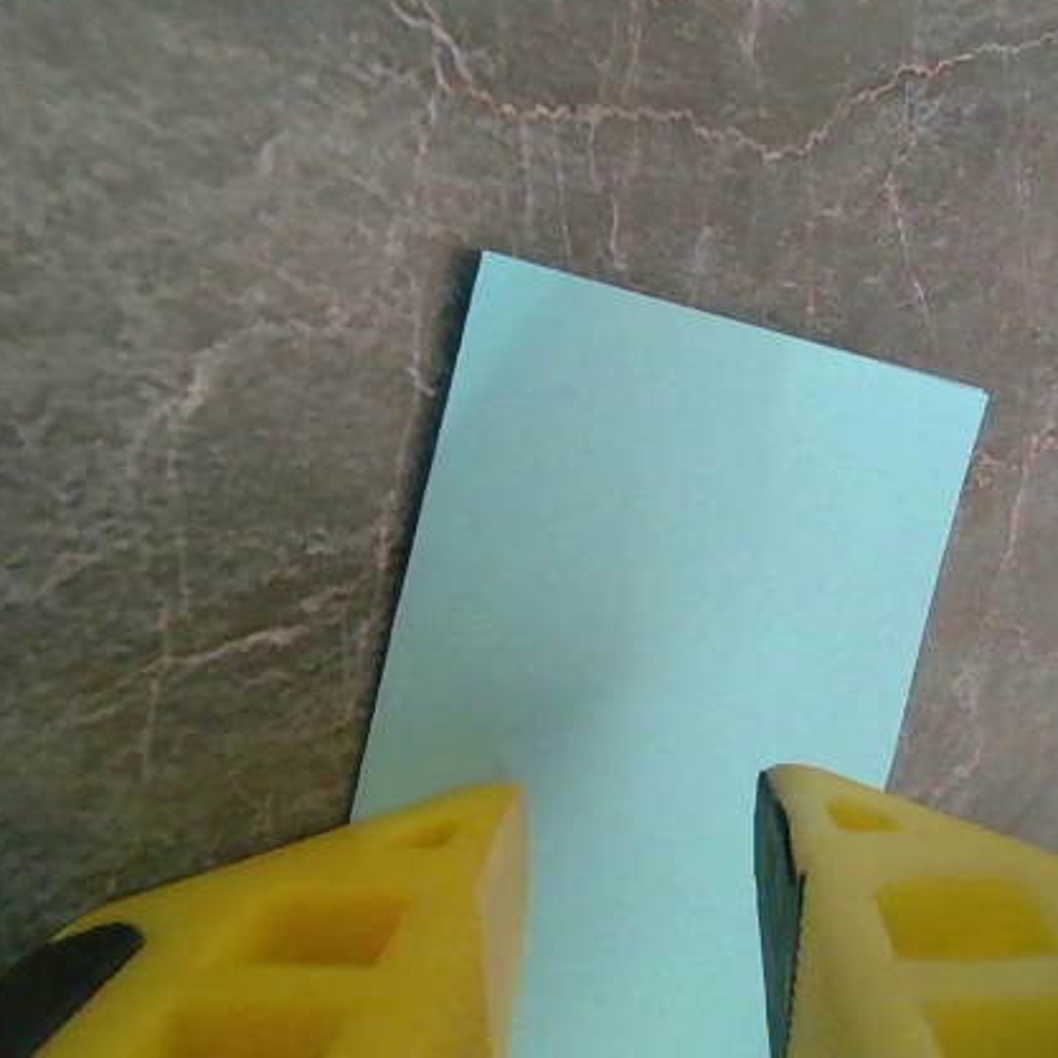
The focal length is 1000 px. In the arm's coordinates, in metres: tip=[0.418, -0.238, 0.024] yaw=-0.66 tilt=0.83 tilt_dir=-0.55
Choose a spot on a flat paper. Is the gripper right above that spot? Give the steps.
Flat paper: at (673, 551)
Spot straight below the gripper: (561, 774)
Error right in the image ≈ 0.017 m
Error up in the image ≈ 0.018 m
Image right, in the arm's axes = (cos(yaw), sin(yaw)) = (cos(-0.66), sin(-0.66)) = (0.790, -0.613)
Image up, in the arm's axes = (-sin(yaw), cos(yaw)) = (0.613, 0.790)
Move = error right × image right + error up × image up = 0.017 × (0.790, -0.613) + 0.018 × (0.613, 0.790) = (0.024, 0.004) m
Target = tip + move = (0.418, -0.238) + (0.024, 0.004) = (0.442, -0.234) m
Distance to move = √(0.024² + 0.004²) = 0.024 m
Lined up (within 0.02 m)? 0.024 ≥ 0.02, so no
